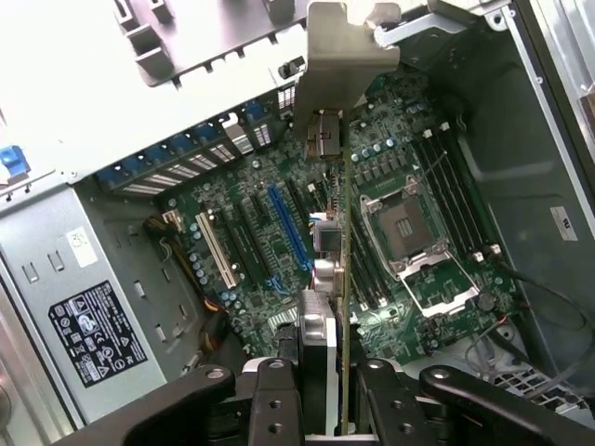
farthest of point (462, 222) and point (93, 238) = point (462, 222)
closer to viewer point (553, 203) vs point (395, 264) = point (553, 203)
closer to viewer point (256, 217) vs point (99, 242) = point (99, 242)
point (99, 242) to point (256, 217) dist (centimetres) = 17.4
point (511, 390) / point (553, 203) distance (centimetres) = 21.5
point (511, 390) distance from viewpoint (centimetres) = 38.9
